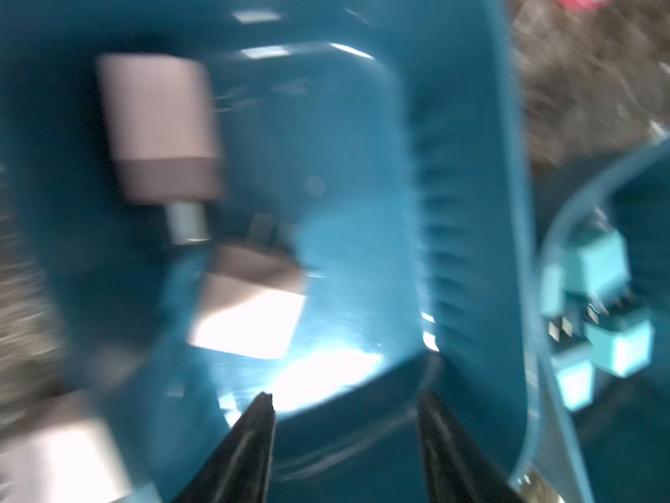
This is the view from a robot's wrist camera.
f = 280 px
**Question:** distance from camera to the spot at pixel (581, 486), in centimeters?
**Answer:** The depth is 15.3 cm.

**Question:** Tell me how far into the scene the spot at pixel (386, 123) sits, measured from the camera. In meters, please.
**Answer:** Somewhere near 0.160 m.

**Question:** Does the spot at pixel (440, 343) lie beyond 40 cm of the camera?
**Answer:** no

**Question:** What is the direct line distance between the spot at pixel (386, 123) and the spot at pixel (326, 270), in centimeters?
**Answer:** It comes to 8.6 cm.

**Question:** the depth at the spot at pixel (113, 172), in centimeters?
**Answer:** That's 11.2 cm.

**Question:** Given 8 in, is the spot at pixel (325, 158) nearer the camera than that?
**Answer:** yes

